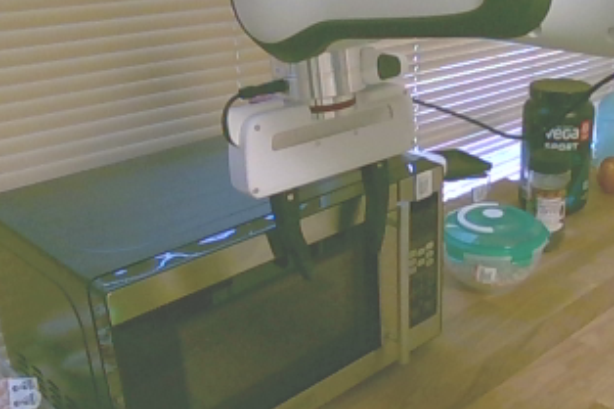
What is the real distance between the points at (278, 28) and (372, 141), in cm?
22.6
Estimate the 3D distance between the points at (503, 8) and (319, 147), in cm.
30.2
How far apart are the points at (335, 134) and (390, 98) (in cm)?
7.1
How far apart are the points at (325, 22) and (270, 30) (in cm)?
4.8
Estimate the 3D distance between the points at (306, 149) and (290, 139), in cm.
1.8
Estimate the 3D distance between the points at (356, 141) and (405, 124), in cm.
6.2
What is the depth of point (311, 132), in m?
0.721
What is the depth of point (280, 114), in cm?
69.2
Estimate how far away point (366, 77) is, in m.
0.715
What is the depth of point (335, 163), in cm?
74.3
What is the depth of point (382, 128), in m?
0.770
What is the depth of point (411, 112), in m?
0.783
